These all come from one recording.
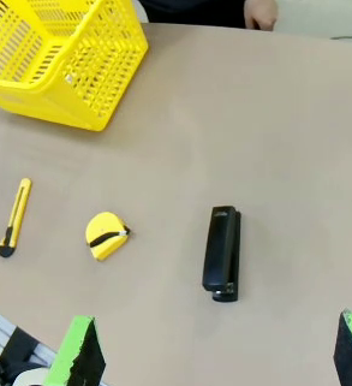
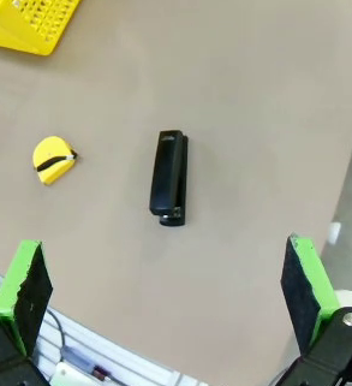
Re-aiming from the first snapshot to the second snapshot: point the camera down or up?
Down.
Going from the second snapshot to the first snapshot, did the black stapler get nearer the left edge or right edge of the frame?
Right edge.
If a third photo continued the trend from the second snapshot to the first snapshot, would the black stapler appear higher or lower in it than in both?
Lower.
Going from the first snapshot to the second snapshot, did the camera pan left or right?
Right.
